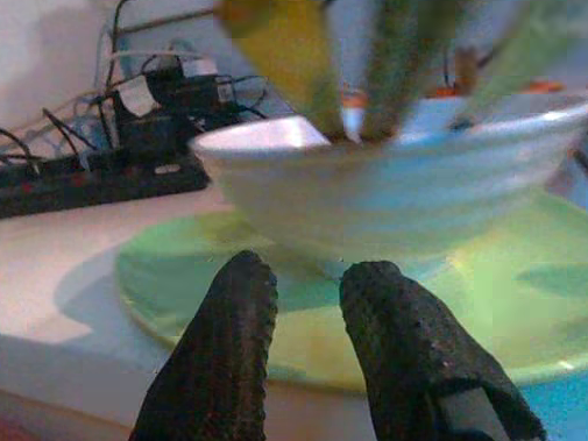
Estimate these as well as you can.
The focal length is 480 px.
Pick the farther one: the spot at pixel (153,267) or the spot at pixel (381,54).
spot at pixel (153,267)

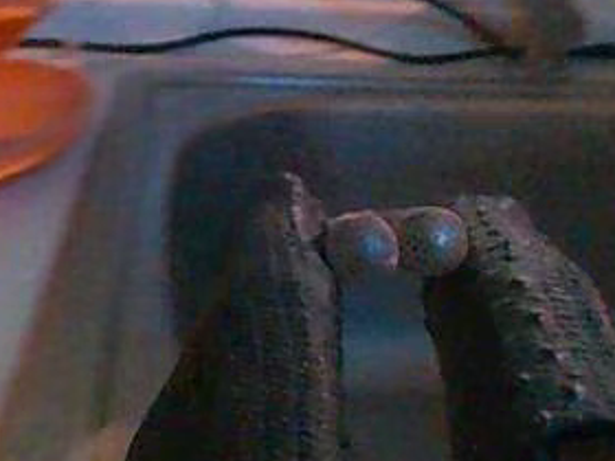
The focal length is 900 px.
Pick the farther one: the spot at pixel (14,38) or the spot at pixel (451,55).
spot at pixel (451,55)

